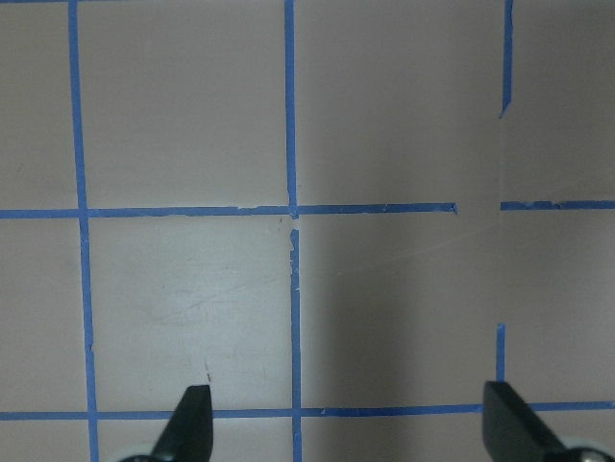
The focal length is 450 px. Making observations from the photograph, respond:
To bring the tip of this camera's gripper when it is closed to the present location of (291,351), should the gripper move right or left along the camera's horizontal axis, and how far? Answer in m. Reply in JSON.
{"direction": "left", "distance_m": 0.034}

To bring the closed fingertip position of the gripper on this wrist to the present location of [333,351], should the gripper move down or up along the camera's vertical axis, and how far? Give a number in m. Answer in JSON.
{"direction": "down", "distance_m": 0.081}

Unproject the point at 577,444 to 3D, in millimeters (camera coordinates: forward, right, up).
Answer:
(529, 319, -252)

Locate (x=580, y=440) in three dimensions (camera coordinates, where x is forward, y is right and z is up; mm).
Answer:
(530, 324, -248)

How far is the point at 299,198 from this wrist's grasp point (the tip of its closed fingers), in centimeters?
35.8

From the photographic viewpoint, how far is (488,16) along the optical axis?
49.0cm

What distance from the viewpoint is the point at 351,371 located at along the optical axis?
52.0 centimetres

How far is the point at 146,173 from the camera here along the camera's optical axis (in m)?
0.500

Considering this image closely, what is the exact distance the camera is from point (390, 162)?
1.645 feet

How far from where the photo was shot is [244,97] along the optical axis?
0.494m

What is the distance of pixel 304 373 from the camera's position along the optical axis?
1.706ft

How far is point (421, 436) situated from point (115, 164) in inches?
18.62

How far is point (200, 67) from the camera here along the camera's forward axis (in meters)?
0.491

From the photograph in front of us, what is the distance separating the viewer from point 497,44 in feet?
1.615

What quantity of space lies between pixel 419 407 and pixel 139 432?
1.085 feet

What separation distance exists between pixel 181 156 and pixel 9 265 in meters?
0.233

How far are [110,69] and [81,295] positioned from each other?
25.5cm

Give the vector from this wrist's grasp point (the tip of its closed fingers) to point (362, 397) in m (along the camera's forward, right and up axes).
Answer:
(0.363, 0.049, -0.136)

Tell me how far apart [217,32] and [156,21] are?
68 millimetres

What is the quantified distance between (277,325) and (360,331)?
0.097 meters

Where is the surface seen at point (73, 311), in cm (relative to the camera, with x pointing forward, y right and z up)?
(51.2, -27.2, -9.0)

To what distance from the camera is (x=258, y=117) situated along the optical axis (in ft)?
1.627
